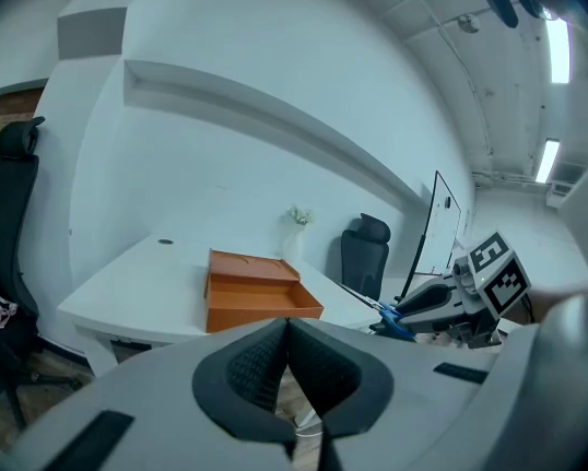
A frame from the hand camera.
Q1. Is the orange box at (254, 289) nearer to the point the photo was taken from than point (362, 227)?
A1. Yes.

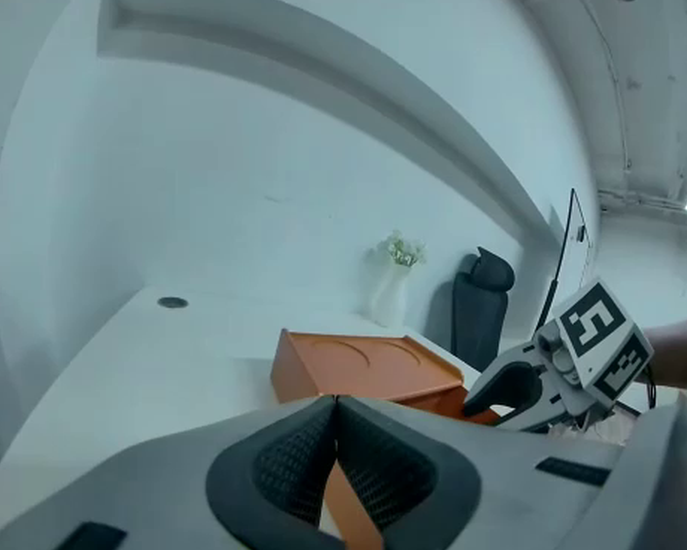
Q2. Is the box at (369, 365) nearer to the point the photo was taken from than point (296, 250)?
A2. Yes.

